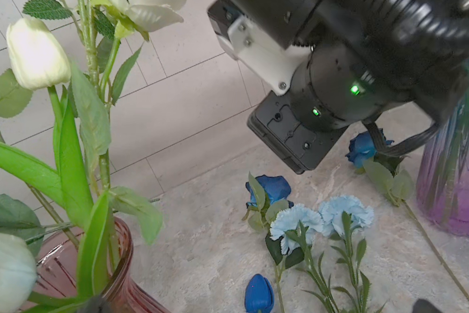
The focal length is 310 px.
Operator: Distance the end effector must still advance to come level with the tulip bud at pixel (260, 295)? Round it. Write numbers in words.
Robot: seven inches
